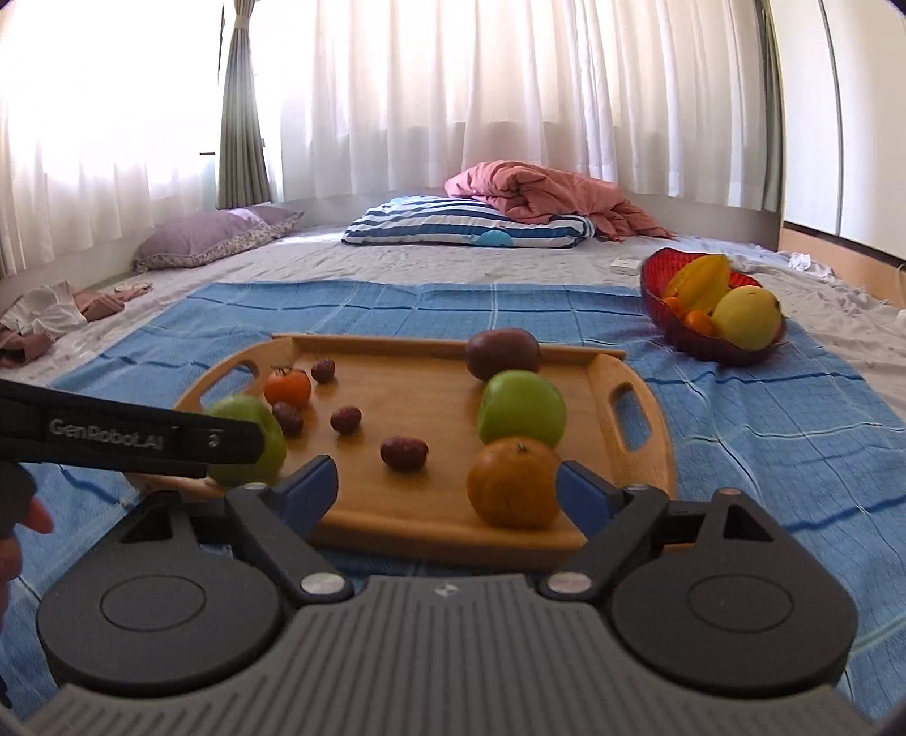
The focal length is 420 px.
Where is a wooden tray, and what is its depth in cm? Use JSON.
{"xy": [410, 386], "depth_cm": 37.5}
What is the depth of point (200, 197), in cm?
141.1
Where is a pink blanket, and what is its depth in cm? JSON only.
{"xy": [526, 192], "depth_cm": 107.8}
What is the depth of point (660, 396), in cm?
35.2
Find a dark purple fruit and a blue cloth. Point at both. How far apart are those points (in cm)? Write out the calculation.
Dark purple fruit: at (404, 453), depth ≈ 26.4 cm
Blue cloth: at (794, 430), depth ≈ 28.4 cm
Offset in the image plane ≈ 34.0 cm
Depth offset = 28.4 - 26.4 = 2.0 cm
Straight-line distance = √(offset in the image plane² + depth offset²) = √(34.0² + 2.0²) = 34.1 cm
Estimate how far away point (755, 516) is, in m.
0.069
